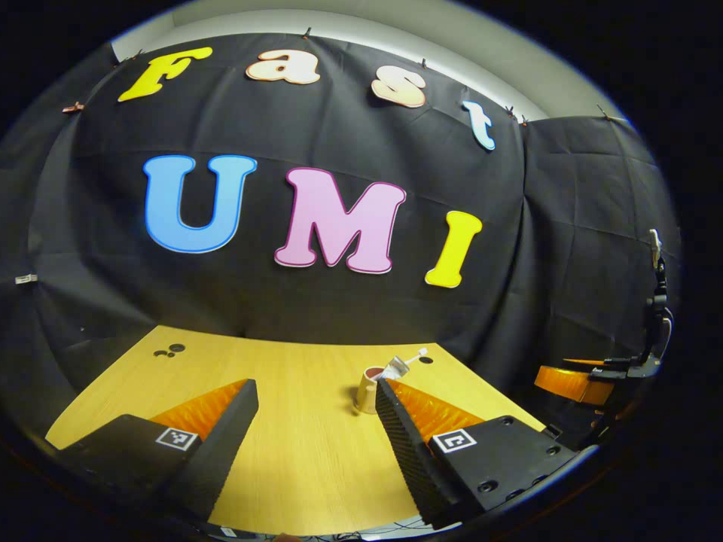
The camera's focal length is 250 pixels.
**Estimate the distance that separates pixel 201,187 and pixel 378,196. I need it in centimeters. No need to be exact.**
approx. 47 cm

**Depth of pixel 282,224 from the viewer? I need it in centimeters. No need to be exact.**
approx. 59 cm

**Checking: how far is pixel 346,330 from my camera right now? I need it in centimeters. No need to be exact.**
approx. 78 cm

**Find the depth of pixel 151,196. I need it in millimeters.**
approx. 427 mm

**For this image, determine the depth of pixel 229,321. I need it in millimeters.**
approx. 647 mm

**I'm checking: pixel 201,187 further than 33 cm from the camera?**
yes

